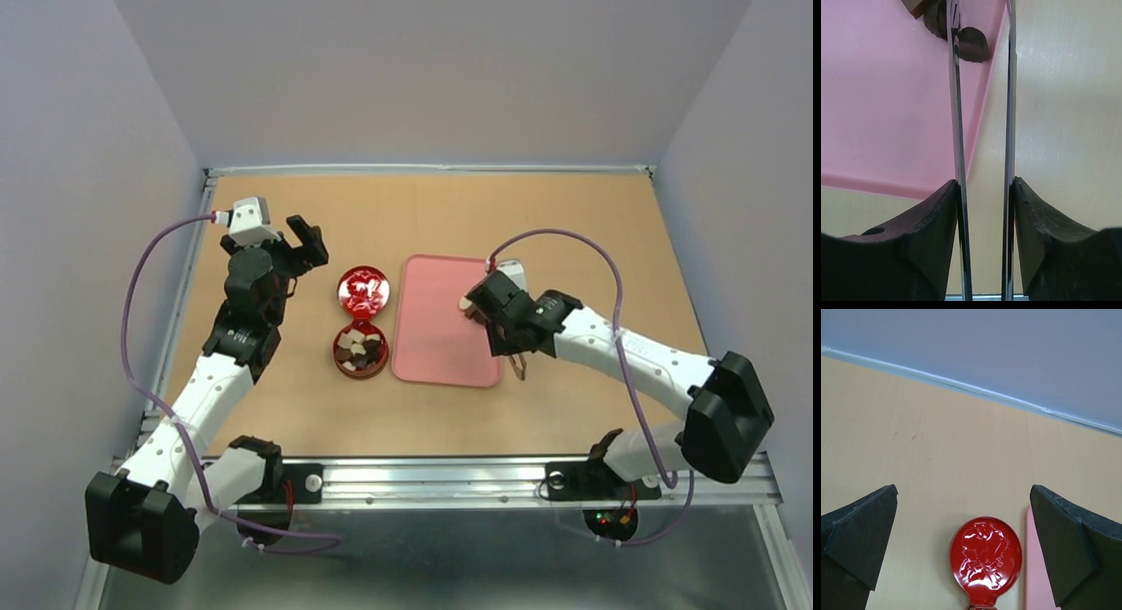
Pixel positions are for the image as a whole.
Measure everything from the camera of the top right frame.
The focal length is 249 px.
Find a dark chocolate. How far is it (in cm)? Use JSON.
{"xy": [970, 44], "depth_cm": 18.4}
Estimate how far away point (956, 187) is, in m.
0.134
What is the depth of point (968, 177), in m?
0.239
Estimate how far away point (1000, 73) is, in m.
0.214
